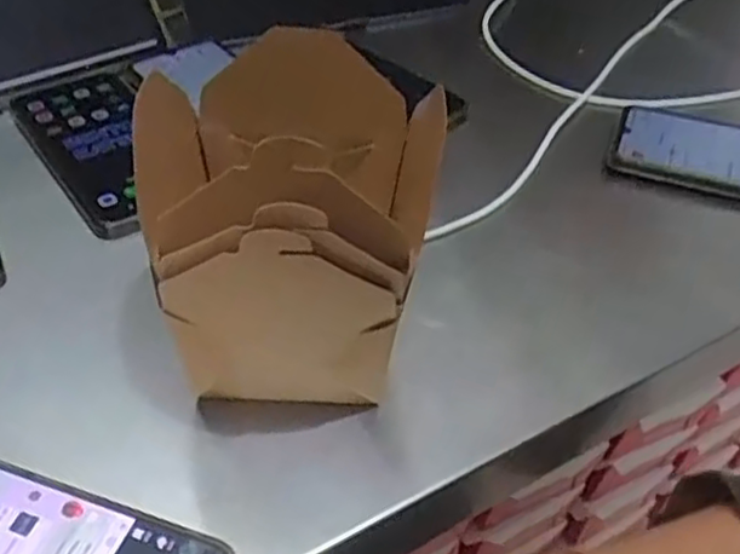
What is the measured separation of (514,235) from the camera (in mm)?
480

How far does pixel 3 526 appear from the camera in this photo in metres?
0.325

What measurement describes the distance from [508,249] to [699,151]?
0.163 metres

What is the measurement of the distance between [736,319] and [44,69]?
0.502 meters

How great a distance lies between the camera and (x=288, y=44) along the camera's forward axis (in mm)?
363

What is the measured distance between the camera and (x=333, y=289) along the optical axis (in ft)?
1.029

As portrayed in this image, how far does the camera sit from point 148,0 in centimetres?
64.9

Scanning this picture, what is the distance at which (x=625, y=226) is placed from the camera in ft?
1.639

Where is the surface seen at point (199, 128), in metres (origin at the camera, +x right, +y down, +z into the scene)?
(-0.082, -0.071, 0.389)

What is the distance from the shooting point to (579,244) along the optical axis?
485 mm

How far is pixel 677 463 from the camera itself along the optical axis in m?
0.778

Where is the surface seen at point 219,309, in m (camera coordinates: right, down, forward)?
(-0.060, 0.013, 0.326)

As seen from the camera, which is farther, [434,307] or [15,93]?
[15,93]

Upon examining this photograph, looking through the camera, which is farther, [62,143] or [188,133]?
[62,143]

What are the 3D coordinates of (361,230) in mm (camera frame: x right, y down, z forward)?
(-3, -17, 299)

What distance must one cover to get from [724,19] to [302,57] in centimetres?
55.1

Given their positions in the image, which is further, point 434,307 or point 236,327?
point 434,307

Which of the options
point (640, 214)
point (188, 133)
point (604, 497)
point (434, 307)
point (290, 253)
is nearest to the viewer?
point (290, 253)

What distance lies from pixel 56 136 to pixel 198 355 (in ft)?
0.884

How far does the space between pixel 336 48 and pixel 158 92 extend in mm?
80

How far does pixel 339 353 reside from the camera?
354mm

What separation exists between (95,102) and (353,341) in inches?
13.06

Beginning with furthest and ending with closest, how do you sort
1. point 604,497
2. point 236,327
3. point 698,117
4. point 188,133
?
point 604,497 > point 698,117 > point 188,133 > point 236,327
